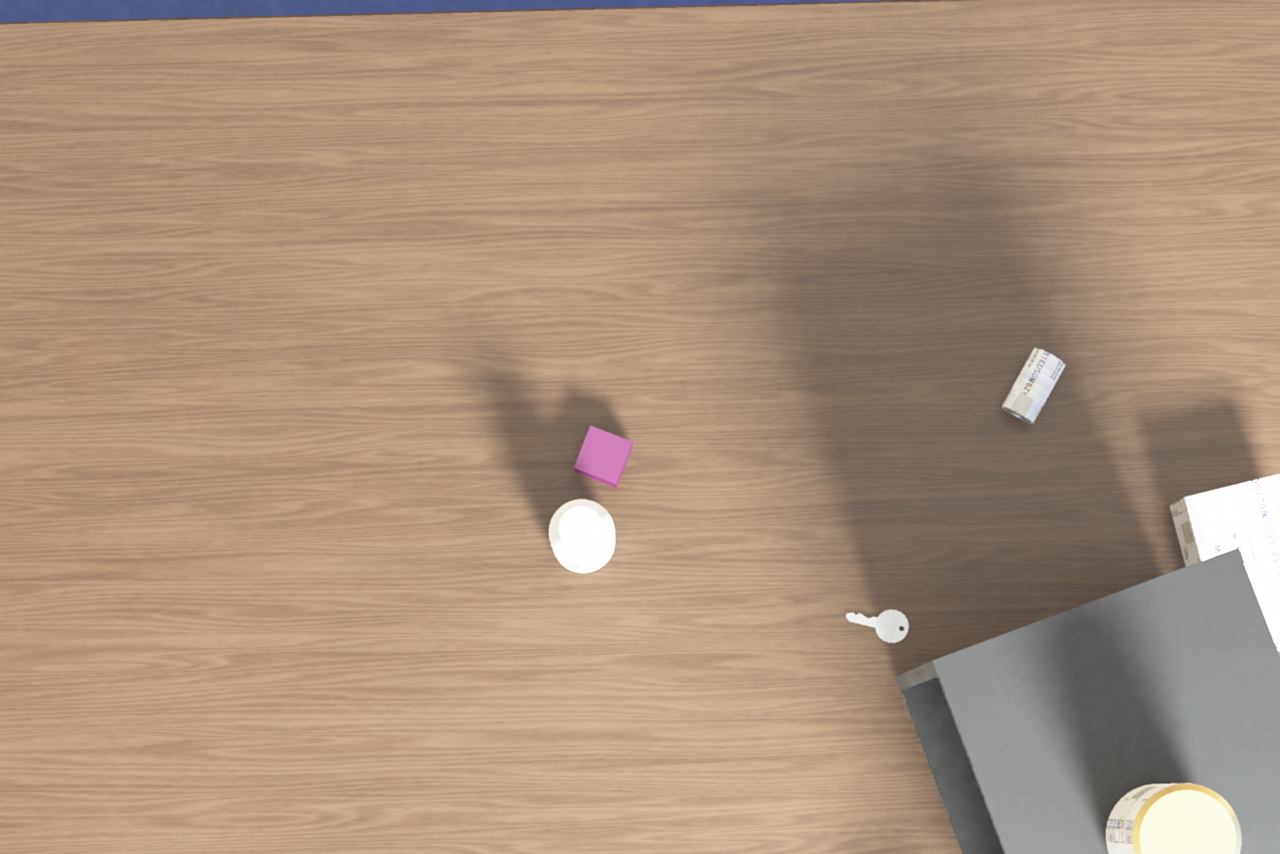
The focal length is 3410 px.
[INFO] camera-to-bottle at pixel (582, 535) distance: 7.8 ft.
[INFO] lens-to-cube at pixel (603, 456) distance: 8.1 ft.
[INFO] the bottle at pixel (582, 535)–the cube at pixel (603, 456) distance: 0.4 ft.
